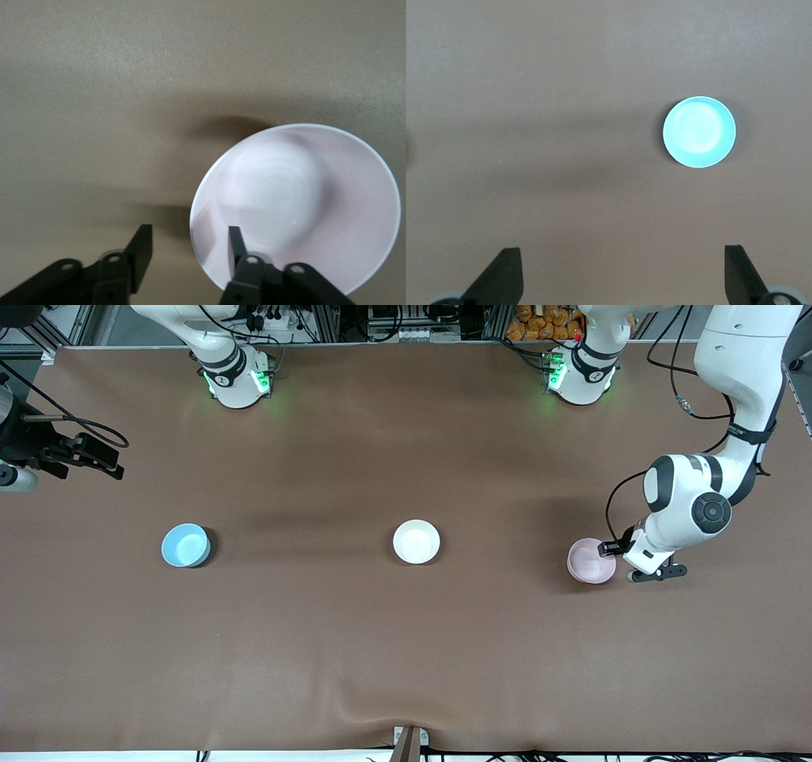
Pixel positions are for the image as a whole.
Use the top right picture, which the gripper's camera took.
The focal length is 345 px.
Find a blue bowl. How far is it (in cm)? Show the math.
Pixel: (699, 132)
Edge pixels: (666, 149), (732, 116)
Span in pixels = √((732 − 666)² + (149 − 116)²) = 74 px
Real span ≈ 12.5 cm
Distance = focal length × real span / span in pixels = 345 × 12.5 / 74 = 58.3 cm
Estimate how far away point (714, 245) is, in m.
0.649
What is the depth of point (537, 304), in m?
0.677
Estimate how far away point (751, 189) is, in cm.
63.1
